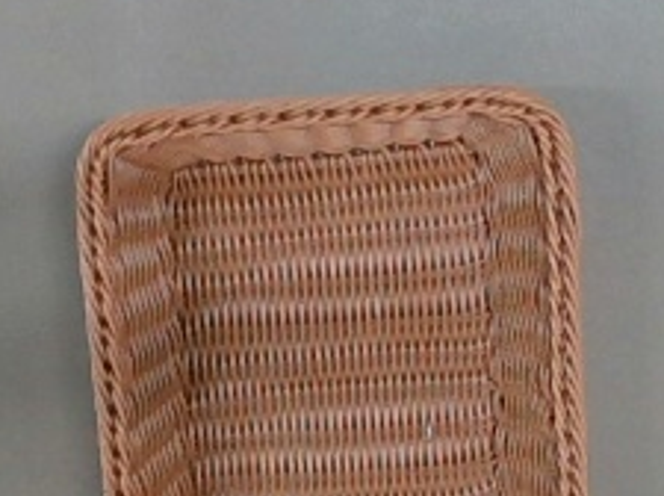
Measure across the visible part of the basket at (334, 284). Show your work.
True size ≈ 23.8 cm
Edges: (101, 438), (581, 408)
Size in the image = √((581 − 101)² + (438 − 408)²) = 481 px
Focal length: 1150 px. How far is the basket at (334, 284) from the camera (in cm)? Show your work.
Distance = focal length × true size / size in the image = 1150 × 23.8 / 481 = 56.9 cm
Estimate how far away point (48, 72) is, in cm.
61.8
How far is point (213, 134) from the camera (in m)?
0.574
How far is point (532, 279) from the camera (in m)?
0.587
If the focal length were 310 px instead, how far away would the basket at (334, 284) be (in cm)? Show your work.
Distance = focal length × true size / size in the image = 310 × 23.8 / 481 = 15.3 cm
